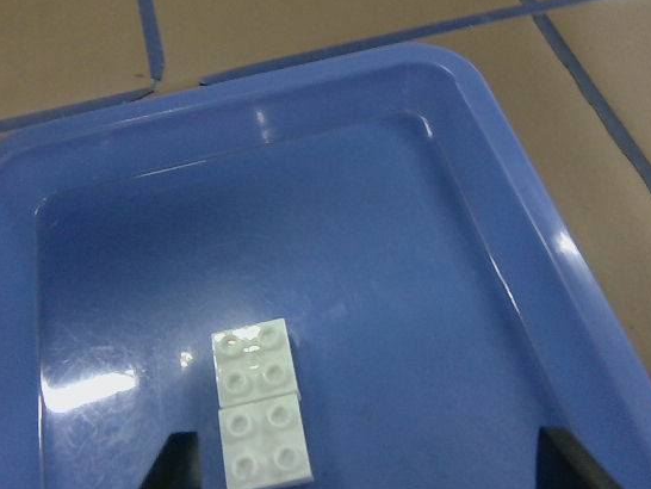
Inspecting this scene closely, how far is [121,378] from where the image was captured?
0.249 meters

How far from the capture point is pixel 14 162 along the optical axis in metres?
0.276

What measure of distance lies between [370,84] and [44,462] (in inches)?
9.31

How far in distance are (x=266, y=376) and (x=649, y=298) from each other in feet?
0.597

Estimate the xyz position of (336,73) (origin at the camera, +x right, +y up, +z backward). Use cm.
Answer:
(0.6, 9.0, -29.0)

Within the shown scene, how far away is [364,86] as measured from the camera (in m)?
0.296

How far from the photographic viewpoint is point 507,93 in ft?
1.058

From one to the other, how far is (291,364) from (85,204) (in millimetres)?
149

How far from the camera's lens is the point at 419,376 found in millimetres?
243

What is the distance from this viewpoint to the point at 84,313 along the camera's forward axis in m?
0.264

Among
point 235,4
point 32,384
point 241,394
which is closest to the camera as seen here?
point 241,394

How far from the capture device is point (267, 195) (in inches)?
11.49

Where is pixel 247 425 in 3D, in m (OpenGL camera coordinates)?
(-0.031, -0.071, -0.216)

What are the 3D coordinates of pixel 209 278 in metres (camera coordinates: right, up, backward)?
(-0.057, -0.017, -0.271)

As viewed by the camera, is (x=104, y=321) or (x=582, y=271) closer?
(x=582, y=271)

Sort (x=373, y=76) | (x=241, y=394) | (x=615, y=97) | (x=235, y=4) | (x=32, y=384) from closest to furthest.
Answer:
(x=241, y=394) < (x=32, y=384) < (x=373, y=76) < (x=615, y=97) < (x=235, y=4)

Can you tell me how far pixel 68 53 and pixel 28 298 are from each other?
0.573 ft

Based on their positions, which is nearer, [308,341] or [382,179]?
[308,341]

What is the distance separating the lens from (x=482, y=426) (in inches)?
9.15

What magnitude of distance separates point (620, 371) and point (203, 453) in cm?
17.0

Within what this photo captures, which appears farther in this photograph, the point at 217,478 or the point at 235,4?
the point at 235,4

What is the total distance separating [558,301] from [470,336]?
4.2 cm

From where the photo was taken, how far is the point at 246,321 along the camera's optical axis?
25.9cm
